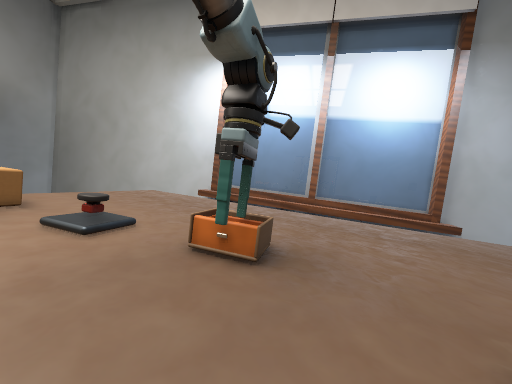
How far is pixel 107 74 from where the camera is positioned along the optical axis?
231.5 cm

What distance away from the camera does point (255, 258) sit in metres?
0.35

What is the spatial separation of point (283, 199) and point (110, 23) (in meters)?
2.60

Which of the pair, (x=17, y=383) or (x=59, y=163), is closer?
(x=17, y=383)

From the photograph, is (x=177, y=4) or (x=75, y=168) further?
(x=75, y=168)

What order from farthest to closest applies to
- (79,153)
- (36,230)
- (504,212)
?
(79,153) > (504,212) > (36,230)

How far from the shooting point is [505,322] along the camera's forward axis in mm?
265

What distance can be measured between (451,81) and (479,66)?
18.5cm

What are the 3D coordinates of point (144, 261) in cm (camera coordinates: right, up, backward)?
(-16.2, -10.1, -31.4)

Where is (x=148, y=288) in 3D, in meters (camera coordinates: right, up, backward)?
(-0.123, -0.110, -0.247)

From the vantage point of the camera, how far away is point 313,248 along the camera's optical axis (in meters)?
0.48

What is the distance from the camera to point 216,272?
0.31m

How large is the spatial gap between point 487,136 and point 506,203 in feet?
1.50

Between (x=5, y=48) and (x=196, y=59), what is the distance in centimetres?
187.9

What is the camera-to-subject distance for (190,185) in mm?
2074

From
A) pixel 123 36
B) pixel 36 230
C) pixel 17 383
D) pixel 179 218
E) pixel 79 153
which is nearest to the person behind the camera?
pixel 17 383

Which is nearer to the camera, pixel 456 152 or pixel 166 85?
pixel 456 152

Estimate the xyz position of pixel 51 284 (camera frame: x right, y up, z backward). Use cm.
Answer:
(-22.0, -9.9, -23.3)

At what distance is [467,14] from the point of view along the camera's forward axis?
1.39 m

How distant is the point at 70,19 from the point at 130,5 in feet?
2.77

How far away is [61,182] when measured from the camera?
2.56m

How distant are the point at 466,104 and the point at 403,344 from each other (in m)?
1.95

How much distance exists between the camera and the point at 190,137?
205.9 centimetres
